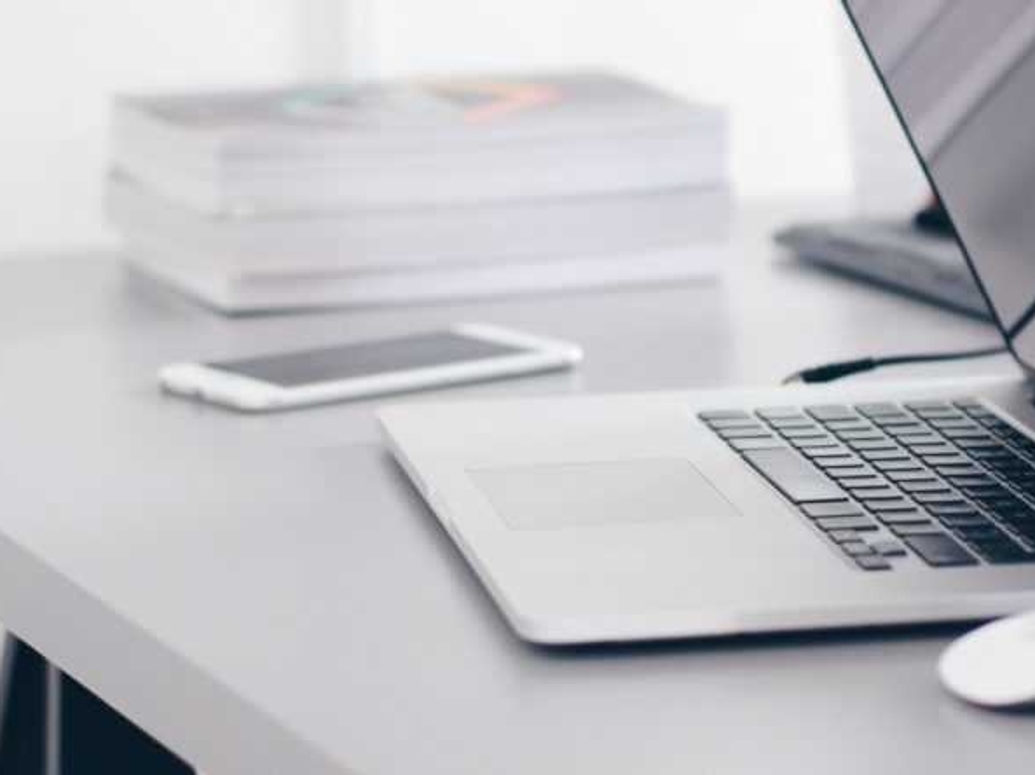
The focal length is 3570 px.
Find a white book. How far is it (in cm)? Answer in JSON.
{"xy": [421, 229], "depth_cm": 165.3}
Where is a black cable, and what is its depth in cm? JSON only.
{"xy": [878, 363], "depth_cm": 143.3}
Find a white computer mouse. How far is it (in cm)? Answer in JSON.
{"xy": [1021, 660], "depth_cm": 101.4}
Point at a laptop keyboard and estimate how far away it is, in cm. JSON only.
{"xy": [911, 480], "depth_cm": 120.4}
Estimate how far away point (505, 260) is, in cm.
167.2
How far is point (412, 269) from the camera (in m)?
1.66
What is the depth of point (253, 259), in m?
1.61
